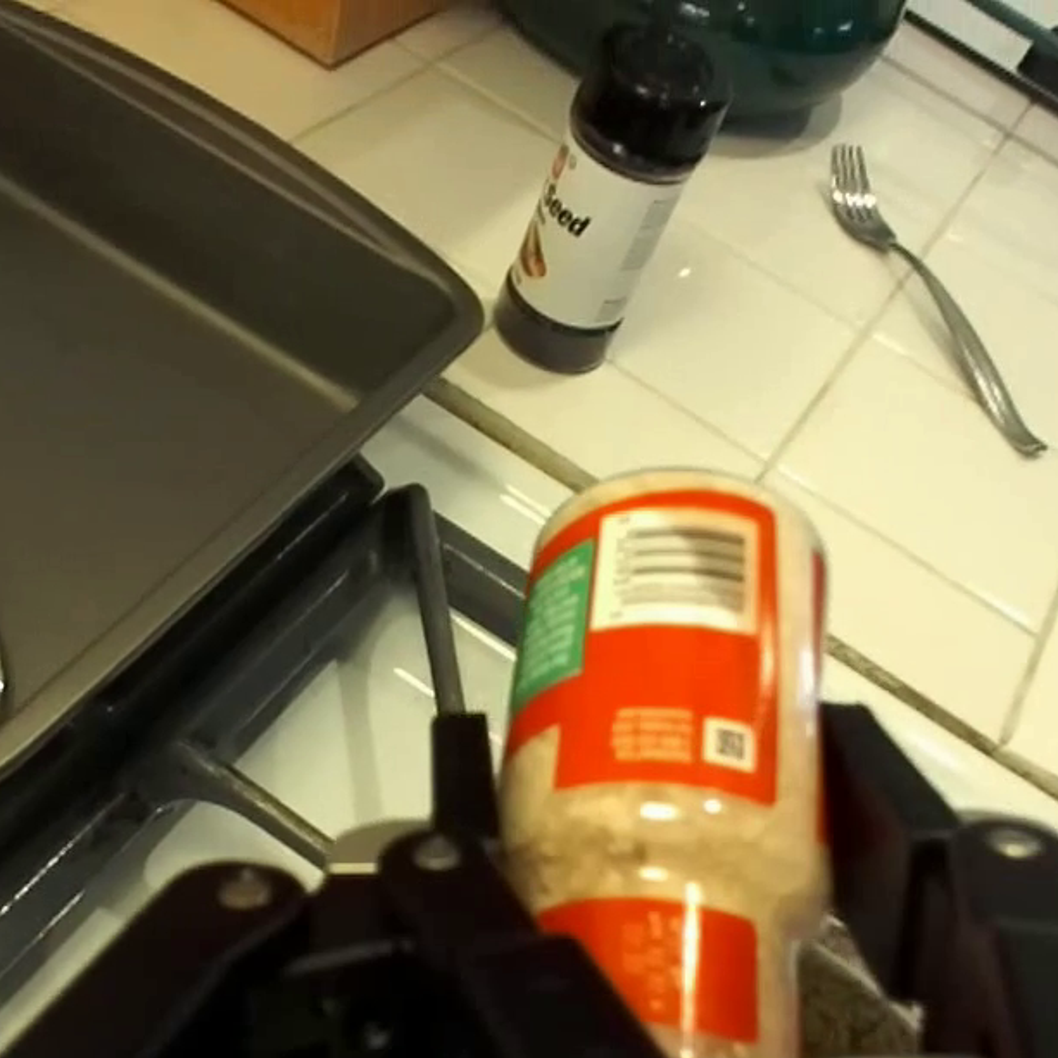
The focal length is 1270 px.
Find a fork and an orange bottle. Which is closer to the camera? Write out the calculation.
Fork: at (948, 313), depth ≈ 53.8 cm
Orange bottle: at (660, 691), depth ≈ 14.6 cm
Comparison: 14.6 < 53.8
Closer: orange bottle
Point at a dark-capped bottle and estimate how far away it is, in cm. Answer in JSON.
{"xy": [601, 218], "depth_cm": 40.7}
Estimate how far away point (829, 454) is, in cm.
47.2
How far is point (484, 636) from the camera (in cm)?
40.2
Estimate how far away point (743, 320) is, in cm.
51.0
